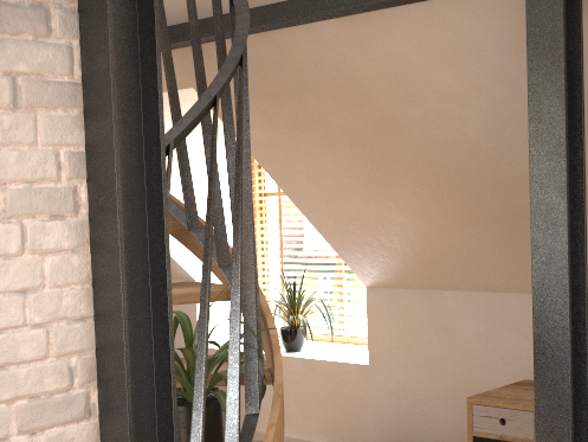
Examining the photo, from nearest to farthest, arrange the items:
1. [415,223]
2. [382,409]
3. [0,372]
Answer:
[0,372] → [415,223] → [382,409]

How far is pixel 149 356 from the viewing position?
2.23 m

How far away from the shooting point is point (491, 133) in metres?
4.57

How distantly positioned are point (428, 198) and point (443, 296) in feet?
2.97

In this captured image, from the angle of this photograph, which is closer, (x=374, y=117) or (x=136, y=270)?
(x=136, y=270)

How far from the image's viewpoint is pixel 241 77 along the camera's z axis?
9.72 feet

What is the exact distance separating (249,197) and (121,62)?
100 cm

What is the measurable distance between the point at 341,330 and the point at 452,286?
3.63ft

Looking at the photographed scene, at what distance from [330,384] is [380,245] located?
44.5 inches

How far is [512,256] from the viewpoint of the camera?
5.31 metres

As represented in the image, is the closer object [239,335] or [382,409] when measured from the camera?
[239,335]

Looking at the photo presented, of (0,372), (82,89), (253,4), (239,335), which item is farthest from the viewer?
(253,4)

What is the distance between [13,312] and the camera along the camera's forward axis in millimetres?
2017

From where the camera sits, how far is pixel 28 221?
80.6 inches

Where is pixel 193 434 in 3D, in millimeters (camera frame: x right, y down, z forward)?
(-259, 549, 2670)

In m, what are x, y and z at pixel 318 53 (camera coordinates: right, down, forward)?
(0.10, -0.72, 4.58)

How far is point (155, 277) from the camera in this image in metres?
2.22

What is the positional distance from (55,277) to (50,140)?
28 centimetres

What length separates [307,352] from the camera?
6.79 m

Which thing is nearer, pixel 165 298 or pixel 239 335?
pixel 165 298

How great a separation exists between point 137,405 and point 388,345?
4.06m

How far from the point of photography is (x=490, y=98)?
4.39m

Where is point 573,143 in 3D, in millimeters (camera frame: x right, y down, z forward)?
(937, -257, 3656)
